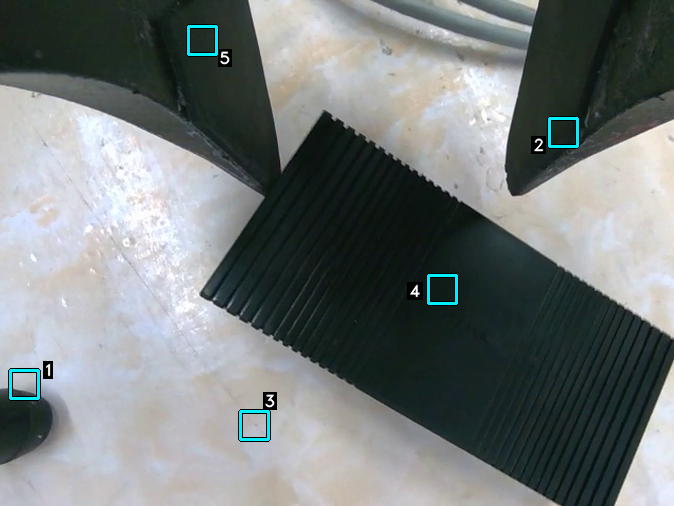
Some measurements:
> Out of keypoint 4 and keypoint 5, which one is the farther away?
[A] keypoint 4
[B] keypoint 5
[A] keypoint 4
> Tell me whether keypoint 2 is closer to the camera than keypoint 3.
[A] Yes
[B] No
[A] Yes
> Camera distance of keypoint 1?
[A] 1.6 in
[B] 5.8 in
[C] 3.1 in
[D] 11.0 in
[B] 5.8 in
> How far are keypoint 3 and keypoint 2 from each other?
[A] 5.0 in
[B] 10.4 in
[A] 5.0 in
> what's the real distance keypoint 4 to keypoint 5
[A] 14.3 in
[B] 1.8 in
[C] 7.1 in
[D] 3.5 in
[D] 3.5 in
